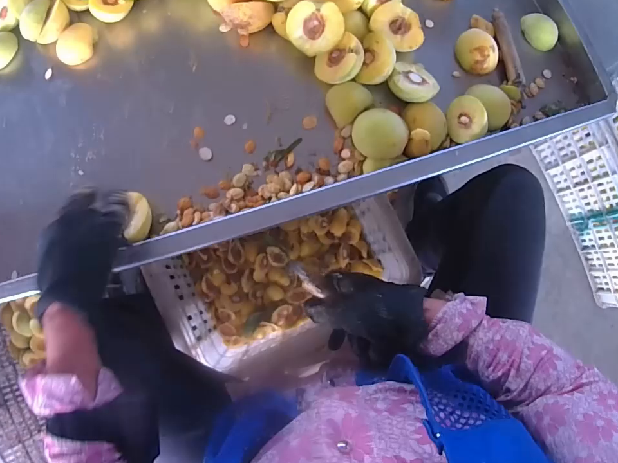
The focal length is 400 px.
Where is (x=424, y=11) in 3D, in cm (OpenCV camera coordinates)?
(16.2, -29.2, 45.9)

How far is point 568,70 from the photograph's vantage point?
44.5cm

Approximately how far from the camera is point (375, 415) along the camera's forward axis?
10.72 inches

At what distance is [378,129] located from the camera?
0.388 m

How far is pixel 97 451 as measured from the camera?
25.4cm

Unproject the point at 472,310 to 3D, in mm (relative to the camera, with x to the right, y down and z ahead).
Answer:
(160, 79, 358)

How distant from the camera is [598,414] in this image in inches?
8.60

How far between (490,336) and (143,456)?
331mm

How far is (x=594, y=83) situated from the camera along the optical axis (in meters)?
0.410

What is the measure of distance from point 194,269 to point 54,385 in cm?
44.5

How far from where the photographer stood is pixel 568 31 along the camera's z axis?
41.3 centimetres

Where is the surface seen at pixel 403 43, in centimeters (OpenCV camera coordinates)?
(11.3, -21.4, 41.0)

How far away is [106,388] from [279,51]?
41.7 cm

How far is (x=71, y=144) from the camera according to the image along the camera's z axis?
413 millimetres

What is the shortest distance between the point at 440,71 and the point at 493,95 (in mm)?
75

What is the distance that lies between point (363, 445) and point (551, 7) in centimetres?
58.7

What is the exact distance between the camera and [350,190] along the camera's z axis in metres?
0.379
